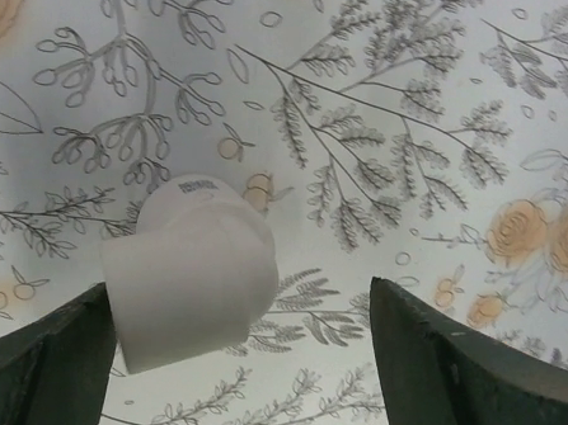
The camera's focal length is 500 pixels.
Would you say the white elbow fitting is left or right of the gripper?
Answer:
Should be left.
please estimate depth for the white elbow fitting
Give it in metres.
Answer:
That's 0.13 metres.
